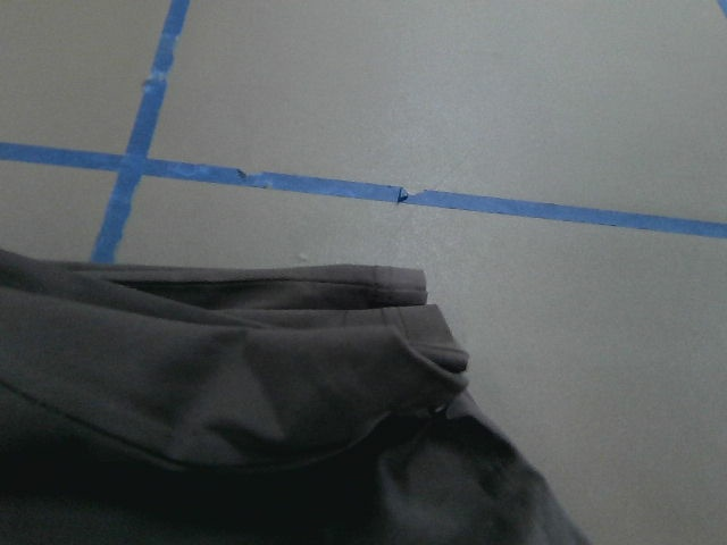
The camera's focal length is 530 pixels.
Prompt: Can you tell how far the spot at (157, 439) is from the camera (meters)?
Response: 0.18 meters.

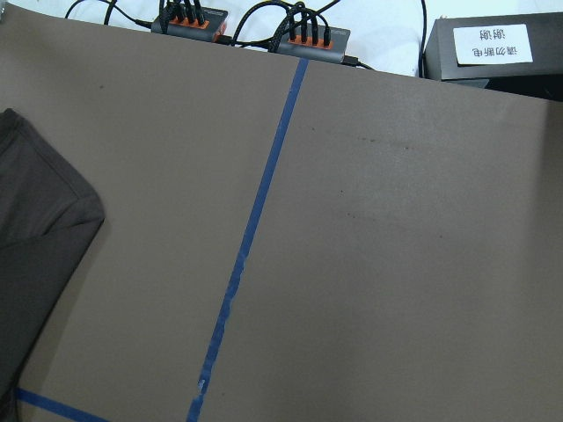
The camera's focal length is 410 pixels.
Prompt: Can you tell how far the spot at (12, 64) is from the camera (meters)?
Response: 0.48 meters.

